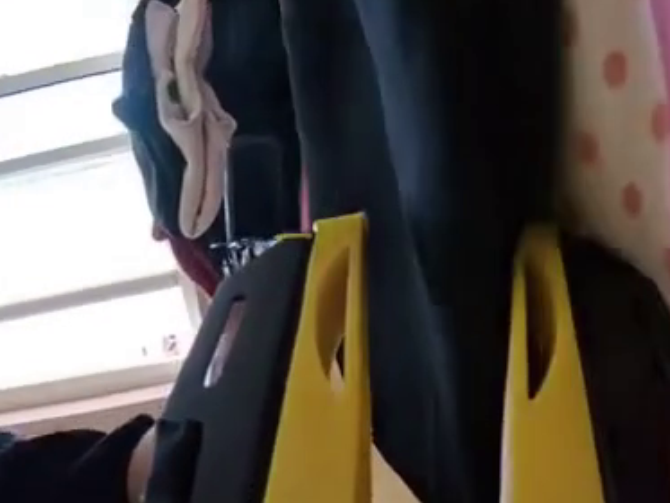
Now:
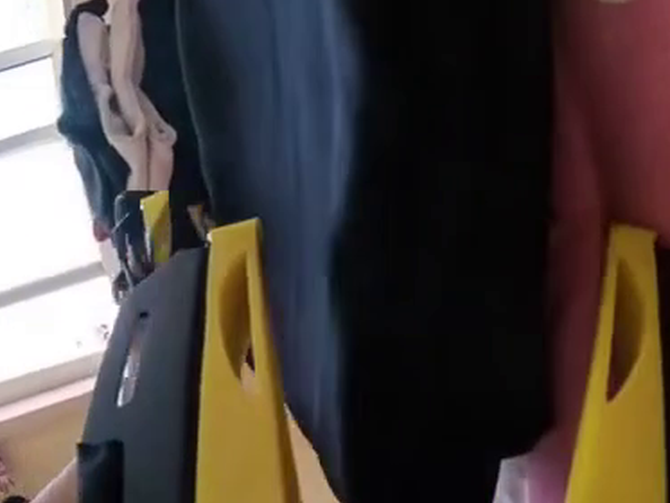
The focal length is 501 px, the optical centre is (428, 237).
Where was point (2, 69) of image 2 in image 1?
[90, 74]
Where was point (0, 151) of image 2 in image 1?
[82, 154]
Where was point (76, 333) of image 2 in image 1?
[143, 340]
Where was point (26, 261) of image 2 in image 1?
[100, 264]
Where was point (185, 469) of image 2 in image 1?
on the gripper
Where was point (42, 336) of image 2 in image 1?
[109, 341]
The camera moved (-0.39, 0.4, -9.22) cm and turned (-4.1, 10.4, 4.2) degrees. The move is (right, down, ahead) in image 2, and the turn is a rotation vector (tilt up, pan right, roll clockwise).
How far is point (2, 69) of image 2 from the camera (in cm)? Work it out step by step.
Match in image 1: (90, 74)
Lens distortion: too large to triangulate
Depth by eye ≈ 117.3 cm
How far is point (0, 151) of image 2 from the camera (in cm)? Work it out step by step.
Match in image 1: (82, 154)
Lens distortion: too large to triangulate
Depth by eye ≈ 121.4 cm
